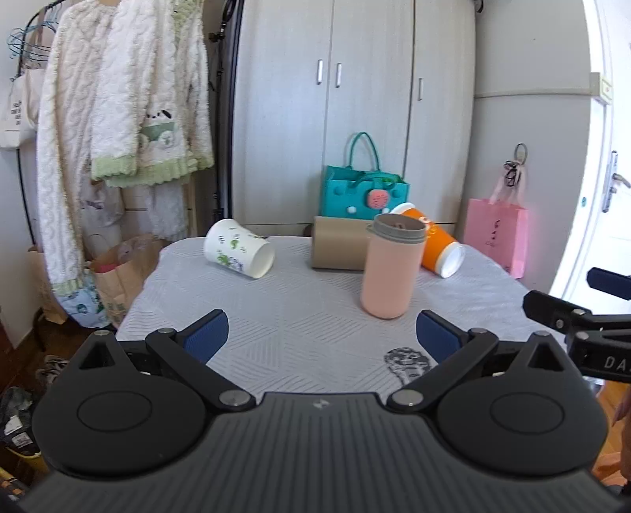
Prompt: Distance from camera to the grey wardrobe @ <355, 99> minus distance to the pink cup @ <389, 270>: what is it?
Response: 71.9 cm

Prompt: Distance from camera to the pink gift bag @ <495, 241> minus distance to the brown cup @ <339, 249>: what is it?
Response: 57.0 cm

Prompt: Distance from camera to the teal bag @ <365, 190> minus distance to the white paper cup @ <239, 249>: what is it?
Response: 57.4 cm

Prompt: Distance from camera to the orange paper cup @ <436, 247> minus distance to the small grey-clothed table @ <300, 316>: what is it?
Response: 10.7 cm

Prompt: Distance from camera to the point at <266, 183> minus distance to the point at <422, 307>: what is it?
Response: 72.1 cm

